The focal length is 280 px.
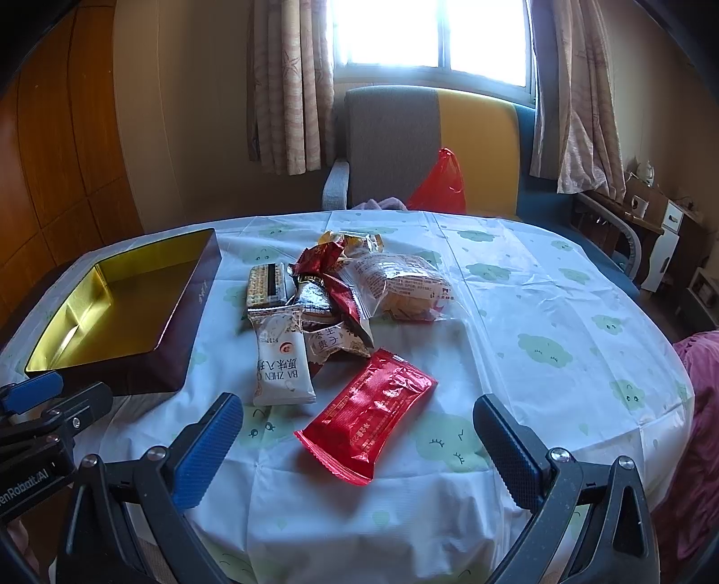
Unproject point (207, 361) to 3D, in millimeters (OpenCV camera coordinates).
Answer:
(-148, 48, 243)

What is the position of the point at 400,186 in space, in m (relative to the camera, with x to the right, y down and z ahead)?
(0.179, -0.520, 1.034)

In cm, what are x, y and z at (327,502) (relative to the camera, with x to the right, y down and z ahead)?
(-1.9, 12.4, 14.9)

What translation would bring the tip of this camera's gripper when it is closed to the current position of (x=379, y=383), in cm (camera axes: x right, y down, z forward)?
(1.6, 1.8, 7.8)

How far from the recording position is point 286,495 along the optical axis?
0.498ft

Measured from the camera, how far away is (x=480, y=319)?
0.28 m

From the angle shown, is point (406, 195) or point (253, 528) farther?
point (406, 195)

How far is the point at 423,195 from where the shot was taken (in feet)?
2.42

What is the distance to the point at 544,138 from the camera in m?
0.82

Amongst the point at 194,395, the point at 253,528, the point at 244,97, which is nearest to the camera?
the point at 253,528

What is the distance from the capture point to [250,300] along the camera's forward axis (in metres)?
0.29

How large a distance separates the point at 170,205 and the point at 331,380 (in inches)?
70.59

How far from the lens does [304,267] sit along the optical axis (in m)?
0.31

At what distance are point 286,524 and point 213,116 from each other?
1.66 m

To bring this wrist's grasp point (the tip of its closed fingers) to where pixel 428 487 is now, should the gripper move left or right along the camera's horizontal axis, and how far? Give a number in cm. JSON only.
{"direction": "right", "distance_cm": 4.7}

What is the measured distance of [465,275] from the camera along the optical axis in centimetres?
34.9

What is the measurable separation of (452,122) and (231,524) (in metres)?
1.29

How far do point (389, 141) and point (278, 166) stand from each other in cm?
47.3

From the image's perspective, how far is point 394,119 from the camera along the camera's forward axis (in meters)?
0.90

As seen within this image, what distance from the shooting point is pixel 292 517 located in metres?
0.14

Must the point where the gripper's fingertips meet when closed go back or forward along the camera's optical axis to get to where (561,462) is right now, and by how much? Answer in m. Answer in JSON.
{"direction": "back", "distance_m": 0.074}

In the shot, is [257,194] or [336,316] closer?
[336,316]

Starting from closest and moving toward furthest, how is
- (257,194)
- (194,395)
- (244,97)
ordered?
(194,395) < (244,97) < (257,194)

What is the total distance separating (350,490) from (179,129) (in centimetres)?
179.2

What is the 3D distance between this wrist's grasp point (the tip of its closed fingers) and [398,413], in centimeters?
7.4

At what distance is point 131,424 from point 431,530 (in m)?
0.26

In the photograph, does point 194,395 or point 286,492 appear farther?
point 194,395
